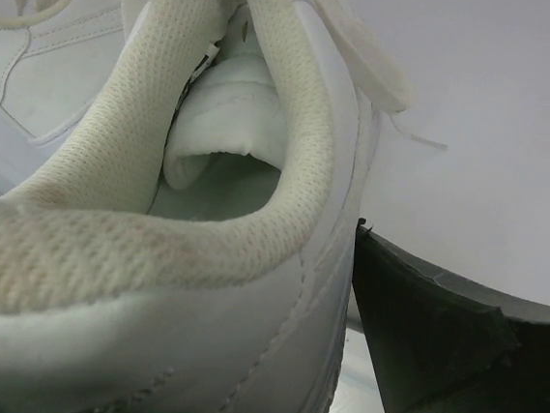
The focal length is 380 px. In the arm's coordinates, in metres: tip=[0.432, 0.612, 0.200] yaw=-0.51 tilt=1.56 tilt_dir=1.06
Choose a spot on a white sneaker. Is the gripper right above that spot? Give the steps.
White sneaker: at (173, 320)
Where the gripper would land: (236, 231)
Error right in the image ≈ 0.021 m, ignoring height (the point only appears left of the landing spot because of the viewpoint)
Error up in the image ≈ -0.060 m
Image right, in the arm's axes = (cos(yaw), sin(yaw)) = (cos(-0.51), sin(-0.51)) = (0.873, -0.488)
Image up, in the arm's axes = (-sin(yaw), cos(yaw)) = (0.488, 0.873)
Move = error right * image right + error up * image up = 0.021 * (0.873, -0.488) + (-0.060) * (0.488, 0.873) = (-0.011, -0.063) m
Target = tip + move = (0.432, 0.612) + (-0.011, -0.063) = (0.421, 0.549) m
Distance to move = sqrt((-0.011)^2 + (-0.063)^2) = 0.064 m
Lined up (within 0.02 m)? 0.064 >= 0.02, so no
